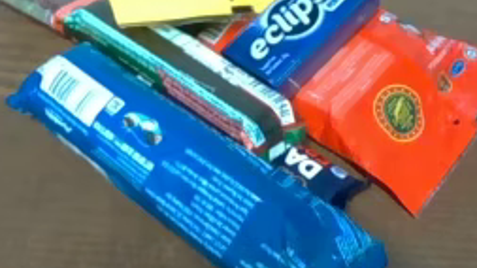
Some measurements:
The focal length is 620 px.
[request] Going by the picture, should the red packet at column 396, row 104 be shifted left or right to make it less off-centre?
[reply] left
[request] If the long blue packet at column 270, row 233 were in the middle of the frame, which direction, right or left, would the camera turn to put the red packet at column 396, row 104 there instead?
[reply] right
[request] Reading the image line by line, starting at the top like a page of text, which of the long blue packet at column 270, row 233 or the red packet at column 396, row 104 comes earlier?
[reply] the red packet
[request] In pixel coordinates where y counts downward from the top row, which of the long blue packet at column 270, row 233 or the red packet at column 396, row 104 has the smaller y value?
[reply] the red packet
